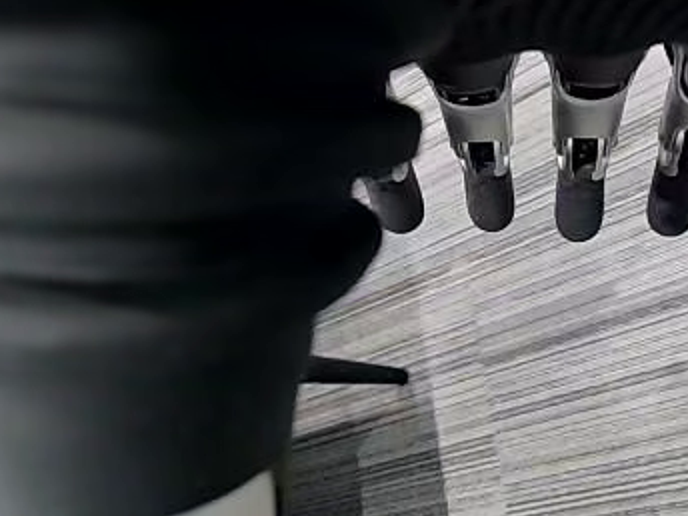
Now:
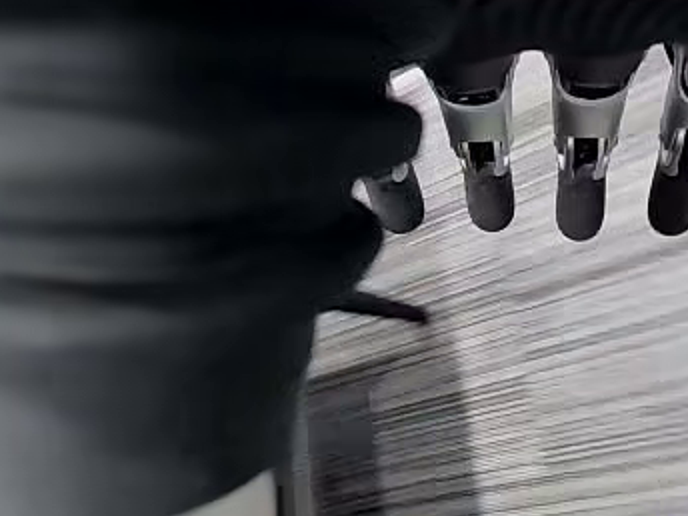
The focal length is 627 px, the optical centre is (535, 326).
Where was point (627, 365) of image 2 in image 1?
[583, 426]
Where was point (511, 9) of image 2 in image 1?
on the gripper
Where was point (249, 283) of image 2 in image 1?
on the gripper
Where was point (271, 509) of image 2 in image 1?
on the gripper
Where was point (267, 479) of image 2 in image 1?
on the gripper
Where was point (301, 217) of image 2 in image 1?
on the gripper
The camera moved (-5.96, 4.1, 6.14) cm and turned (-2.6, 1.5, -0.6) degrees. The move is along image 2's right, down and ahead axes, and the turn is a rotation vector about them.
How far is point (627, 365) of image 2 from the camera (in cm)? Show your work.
Same point in image 1: (583, 426)
Lens distortion: small
With the camera's turn undone = (583, 426) rotated by (2.6, -1.5, 0.6) degrees = (565, 397)
Parallax in x = 565 - 627 = -62 px
Pixels from centre = 565 - 535 = 30 px
Depth = (focal length × move right - pixels from centre × move ahead) / parallax = (627 × (-5.96) - 30 × 6.14) / (-62) = (-3736.92 - 184.2) / (-62) = -3921.12 / (-62) = 63.2 cm
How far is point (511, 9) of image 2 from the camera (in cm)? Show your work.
Same point in image 1: it moves with the camera, so can't triangulate
Depth by eye ≈ 8.3 cm
